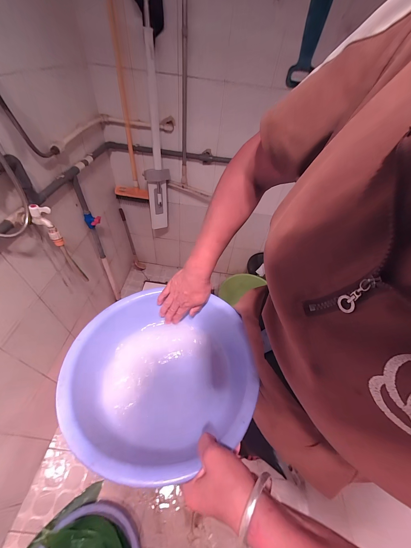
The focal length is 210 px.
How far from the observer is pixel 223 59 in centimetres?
77.5

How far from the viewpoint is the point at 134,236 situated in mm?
1481

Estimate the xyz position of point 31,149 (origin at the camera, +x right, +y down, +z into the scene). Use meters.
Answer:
(-0.554, -0.396, 0.663)

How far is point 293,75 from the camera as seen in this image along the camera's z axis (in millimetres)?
808

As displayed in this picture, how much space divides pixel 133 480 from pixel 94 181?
3.787 ft

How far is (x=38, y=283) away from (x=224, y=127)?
45.85 inches

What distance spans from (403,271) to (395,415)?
3.67 inches

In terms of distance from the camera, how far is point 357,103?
0.594ft

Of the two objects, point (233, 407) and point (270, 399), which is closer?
point (270, 399)

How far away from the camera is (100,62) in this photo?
2.847 feet

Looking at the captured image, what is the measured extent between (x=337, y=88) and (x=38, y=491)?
151.7cm

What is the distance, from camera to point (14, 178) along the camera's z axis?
0.59m

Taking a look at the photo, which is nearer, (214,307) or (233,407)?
(233,407)

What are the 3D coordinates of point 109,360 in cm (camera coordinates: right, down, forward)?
(-20.2, 18.3, 43.9)

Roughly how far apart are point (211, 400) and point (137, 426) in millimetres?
141

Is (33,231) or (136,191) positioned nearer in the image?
(33,231)

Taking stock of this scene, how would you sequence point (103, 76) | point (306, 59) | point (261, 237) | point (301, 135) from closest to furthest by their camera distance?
point (301, 135) → point (306, 59) → point (103, 76) → point (261, 237)

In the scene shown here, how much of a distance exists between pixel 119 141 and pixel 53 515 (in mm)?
1646

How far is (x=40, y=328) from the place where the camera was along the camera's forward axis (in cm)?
83.0

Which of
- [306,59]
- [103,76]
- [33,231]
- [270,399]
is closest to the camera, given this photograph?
[270,399]

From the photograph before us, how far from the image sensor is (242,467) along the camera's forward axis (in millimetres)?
236

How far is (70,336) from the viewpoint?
39.41 inches

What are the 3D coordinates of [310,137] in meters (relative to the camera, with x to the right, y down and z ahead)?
(0.113, -0.148, 0.226)
